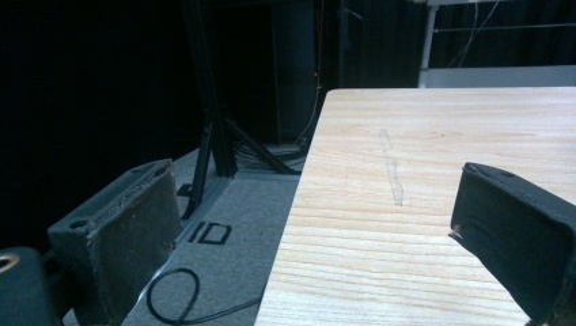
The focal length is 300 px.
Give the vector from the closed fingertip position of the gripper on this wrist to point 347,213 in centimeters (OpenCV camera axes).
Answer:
(3.3, 2.9, 9.9)

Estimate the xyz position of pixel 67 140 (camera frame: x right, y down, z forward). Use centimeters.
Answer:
(-59.1, -6.1, 78.3)

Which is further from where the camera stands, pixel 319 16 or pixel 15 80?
pixel 319 16

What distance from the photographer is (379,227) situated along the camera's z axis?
0.197 meters

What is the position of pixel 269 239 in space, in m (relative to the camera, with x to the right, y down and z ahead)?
(-0.057, 0.234, 0.902)

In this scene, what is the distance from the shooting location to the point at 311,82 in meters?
1.182

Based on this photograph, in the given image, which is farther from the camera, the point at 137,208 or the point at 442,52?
the point at 442,52

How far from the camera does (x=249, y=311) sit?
0.695 metres

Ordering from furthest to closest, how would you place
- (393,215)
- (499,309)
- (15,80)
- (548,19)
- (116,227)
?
(548,19)
(15,80)
(393,215)
(499,309)
(116,227)

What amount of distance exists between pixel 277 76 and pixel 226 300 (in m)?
0.840

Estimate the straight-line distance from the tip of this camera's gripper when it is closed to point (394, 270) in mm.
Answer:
91

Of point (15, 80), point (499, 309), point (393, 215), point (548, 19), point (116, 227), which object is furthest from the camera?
point (548, 19)

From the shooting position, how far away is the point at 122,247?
0.066 metres

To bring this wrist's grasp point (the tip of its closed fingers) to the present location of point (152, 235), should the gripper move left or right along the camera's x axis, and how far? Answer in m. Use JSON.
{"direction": "left", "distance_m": 0.045}

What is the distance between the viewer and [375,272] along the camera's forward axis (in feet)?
0.547

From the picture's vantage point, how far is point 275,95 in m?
1.225

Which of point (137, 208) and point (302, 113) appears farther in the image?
point (302, 113)

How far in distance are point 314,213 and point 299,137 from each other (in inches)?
43.54

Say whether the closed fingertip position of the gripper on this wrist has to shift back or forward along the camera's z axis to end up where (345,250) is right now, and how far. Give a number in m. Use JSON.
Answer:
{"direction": "forward", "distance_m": 0.069}

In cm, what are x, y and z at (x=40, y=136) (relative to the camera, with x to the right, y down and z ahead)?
(-61.0, -6.6, 71.9)

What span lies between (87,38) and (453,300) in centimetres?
101.1

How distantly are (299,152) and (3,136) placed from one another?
0.951m

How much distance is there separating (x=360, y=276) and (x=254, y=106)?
1156mm

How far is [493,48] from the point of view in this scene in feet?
3.505

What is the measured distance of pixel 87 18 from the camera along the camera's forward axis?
0.806 metres

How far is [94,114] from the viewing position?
0.850m

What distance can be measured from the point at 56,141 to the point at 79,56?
0.241 meters
